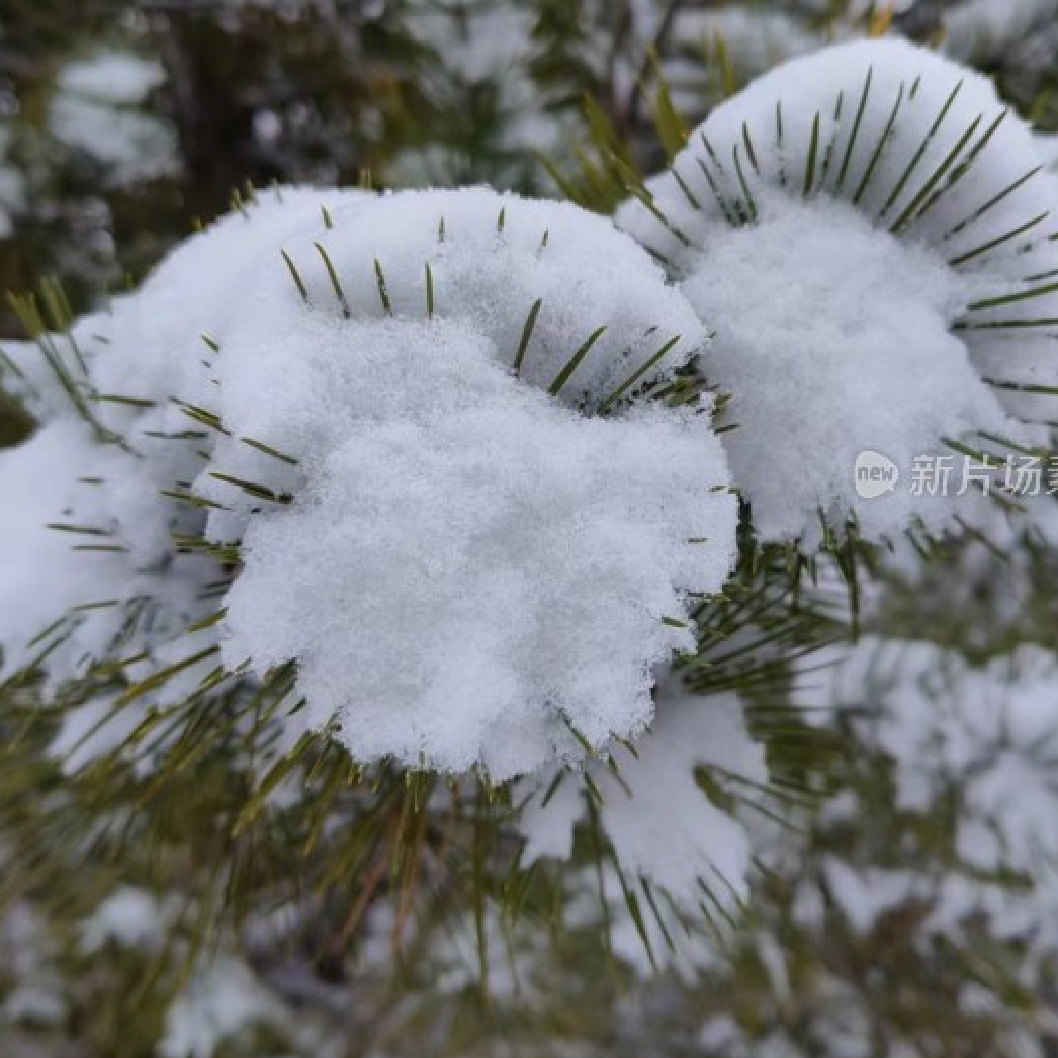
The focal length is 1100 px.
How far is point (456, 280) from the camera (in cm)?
23.9
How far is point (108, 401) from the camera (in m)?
0.304
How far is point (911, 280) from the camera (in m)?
0.271
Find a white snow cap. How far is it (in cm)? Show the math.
Location: (864, 280)
Edges: (844, 45), (889, 531)
Size in pixels = sqrt((889 - 844)**2 + (531 - 45)**2) = 488 px
True size ~ 12.0 cm
Depth = focal length * true size / size in pixels = 1100 * 12.0 / 488 = 27.0 cm
